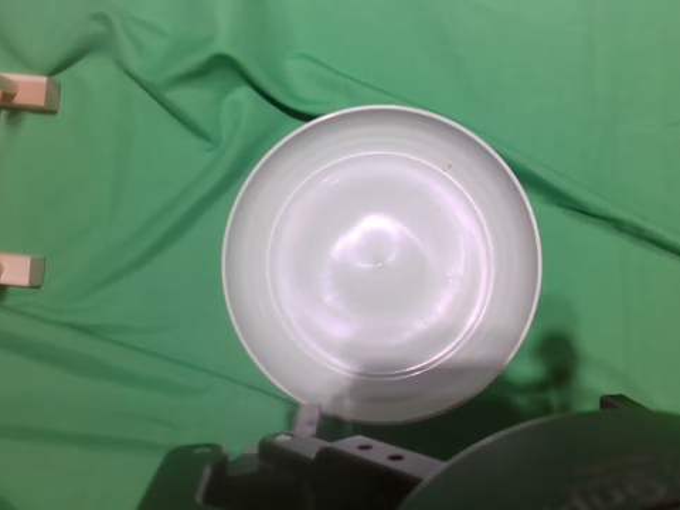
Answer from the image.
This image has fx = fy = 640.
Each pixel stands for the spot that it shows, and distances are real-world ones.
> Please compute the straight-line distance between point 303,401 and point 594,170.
24.0 cm.
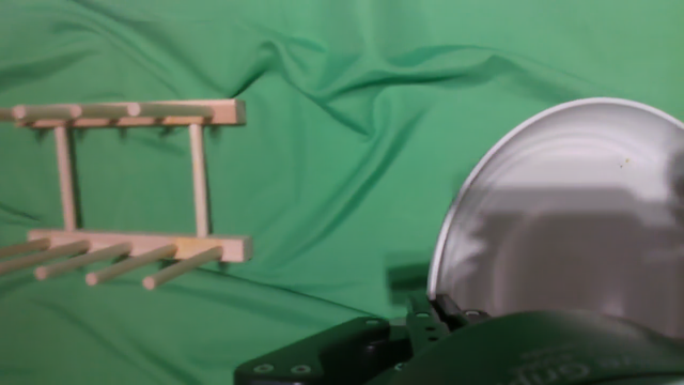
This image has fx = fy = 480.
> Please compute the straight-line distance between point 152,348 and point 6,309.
16.3 cm.
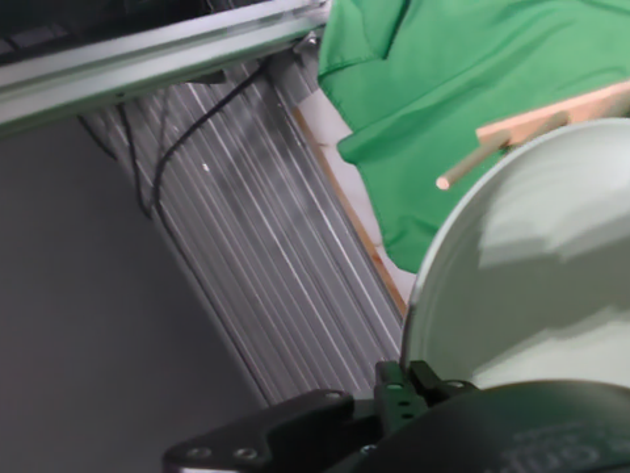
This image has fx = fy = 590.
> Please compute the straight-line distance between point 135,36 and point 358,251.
31.2 cm.
